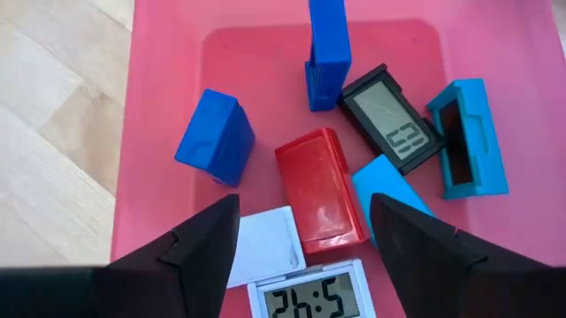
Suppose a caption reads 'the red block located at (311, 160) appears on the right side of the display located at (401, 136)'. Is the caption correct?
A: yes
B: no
B
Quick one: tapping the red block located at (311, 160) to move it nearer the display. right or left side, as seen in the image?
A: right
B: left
B
